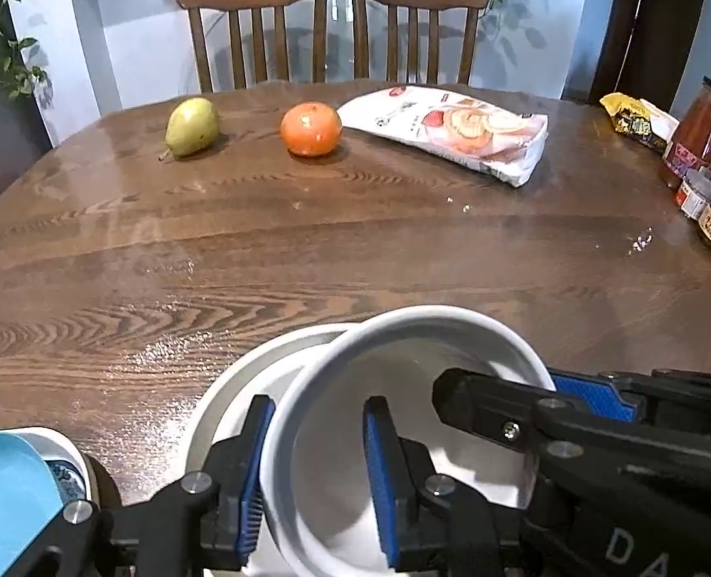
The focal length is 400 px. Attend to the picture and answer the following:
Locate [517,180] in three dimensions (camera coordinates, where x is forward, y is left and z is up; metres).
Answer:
(0.361, -0.160, 0.107)

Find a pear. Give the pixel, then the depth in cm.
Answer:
(192,126), 35.9 cm

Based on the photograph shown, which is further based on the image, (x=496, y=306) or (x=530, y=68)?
(x=530, y=68)

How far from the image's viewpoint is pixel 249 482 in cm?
7.7

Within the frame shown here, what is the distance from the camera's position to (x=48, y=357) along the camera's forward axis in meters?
0.220

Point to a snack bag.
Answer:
[449, 129]

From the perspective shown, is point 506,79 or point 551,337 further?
point 506,79

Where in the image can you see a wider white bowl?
[254,377]

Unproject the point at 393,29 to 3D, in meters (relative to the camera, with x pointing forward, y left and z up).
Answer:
(1.005, -0.124, 0.767)

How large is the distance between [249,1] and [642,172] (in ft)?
3.297

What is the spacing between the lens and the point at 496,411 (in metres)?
0.094

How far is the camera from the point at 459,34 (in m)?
1.137

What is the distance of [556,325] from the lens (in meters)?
0.267

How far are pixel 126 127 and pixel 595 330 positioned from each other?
578 mm

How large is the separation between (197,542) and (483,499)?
55 mm

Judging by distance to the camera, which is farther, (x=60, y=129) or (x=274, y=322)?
(x=60, y=129)

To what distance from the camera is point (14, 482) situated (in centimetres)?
14.4

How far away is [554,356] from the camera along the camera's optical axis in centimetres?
24.9

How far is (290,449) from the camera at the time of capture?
0.091 metres

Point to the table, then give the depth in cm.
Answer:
(326, 247), 30.2 cm

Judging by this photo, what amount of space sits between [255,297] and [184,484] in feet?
0.658
